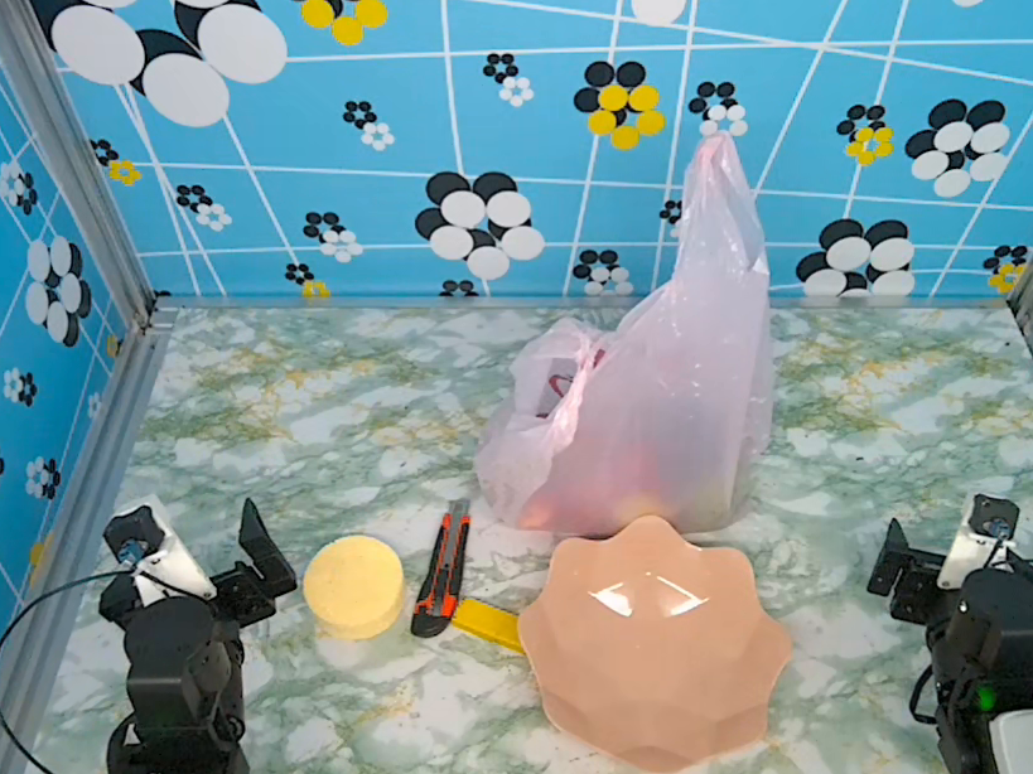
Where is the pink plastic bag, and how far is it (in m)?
(651, 415), 0.901 m
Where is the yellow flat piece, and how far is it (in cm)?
(481, 620), 93.8 cm
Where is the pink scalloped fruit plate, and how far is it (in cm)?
(648, 646), 92.7 cm
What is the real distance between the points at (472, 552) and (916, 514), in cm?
49.3
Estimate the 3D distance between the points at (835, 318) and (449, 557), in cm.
60.6
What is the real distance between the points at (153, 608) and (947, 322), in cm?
101.6
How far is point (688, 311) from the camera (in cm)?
87.0
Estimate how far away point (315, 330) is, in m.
1.210
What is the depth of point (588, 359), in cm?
69.3
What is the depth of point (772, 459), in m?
1.077
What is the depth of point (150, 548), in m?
0.675
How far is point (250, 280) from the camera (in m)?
1.254
